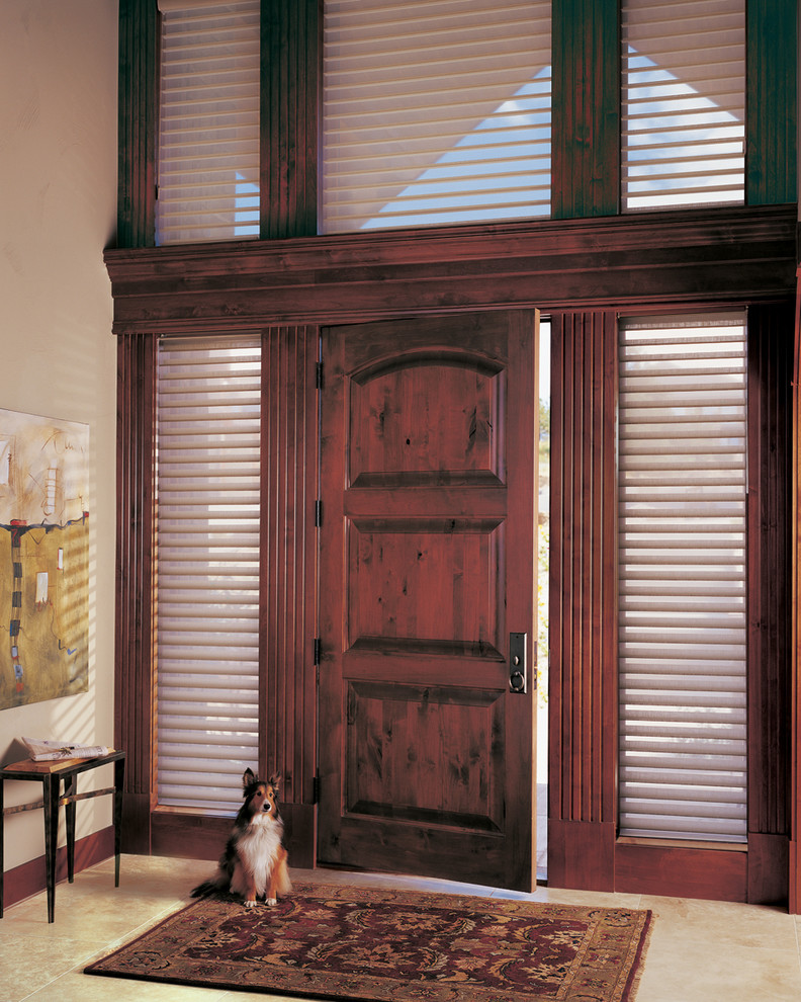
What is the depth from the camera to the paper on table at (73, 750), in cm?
387.5
